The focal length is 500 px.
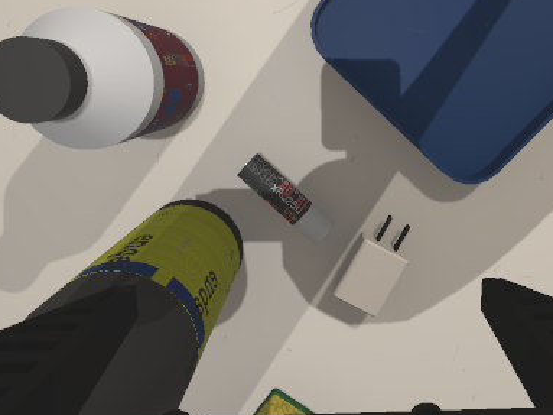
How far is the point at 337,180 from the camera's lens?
312mm

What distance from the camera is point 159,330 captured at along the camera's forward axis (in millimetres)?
192

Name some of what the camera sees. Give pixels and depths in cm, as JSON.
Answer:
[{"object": "bottle", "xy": [171, 305], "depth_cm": 20.5}, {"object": "charger", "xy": [371, 271], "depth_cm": 30.4}, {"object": "battery", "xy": [286, 198], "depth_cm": 30.0}]

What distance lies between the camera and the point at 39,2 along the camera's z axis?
0.301 m

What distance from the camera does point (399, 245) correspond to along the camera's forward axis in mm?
305

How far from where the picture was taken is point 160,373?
188mm

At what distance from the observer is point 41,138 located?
32.3cm

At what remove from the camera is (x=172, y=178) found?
32.2cm

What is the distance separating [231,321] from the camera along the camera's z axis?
0.343 m
